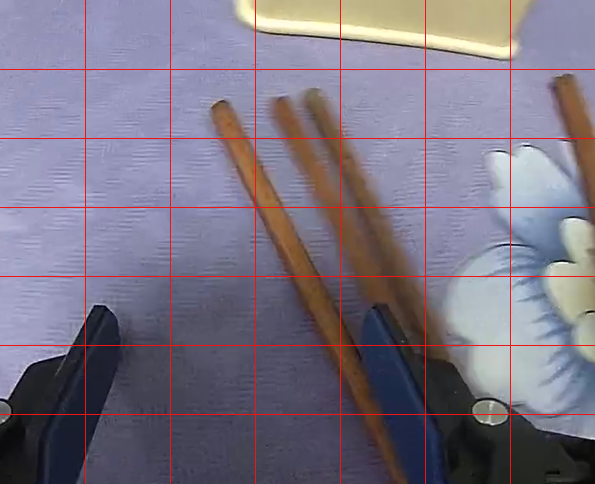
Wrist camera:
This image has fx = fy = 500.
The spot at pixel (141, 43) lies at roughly 18 cm from the camera.
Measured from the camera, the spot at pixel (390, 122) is 18 cm away.
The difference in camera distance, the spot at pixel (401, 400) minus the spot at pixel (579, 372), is -4 cm.
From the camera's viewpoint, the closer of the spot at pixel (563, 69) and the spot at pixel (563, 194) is the spot at pixel (563, 194).
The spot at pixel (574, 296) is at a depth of 15 cm.
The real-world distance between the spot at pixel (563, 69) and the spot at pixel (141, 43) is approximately 20 cm.
